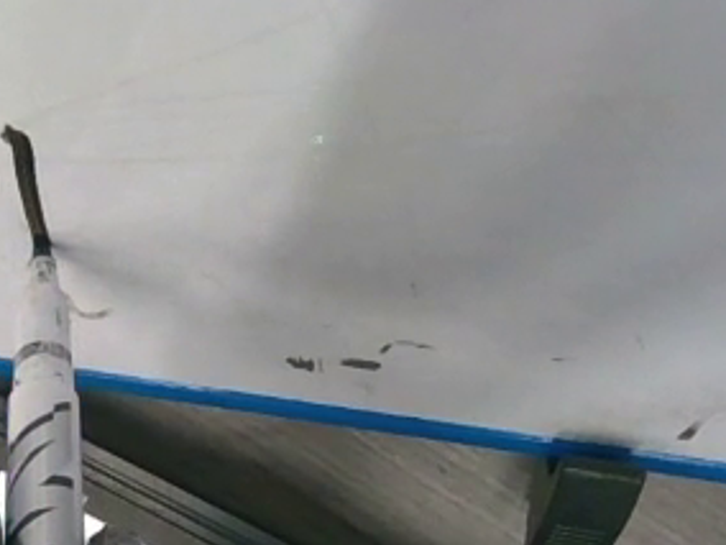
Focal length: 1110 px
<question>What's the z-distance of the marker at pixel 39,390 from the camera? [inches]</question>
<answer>5.6 in.</answer>
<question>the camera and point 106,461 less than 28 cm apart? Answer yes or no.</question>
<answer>Yes.</answer>
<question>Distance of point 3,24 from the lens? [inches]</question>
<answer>5.3 in.</answer>
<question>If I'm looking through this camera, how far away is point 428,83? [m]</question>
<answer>0.134 m.</answer>
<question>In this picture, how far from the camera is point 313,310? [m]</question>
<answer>0.176 m.</answer>
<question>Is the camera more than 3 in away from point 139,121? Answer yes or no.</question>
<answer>Yes.</answer>
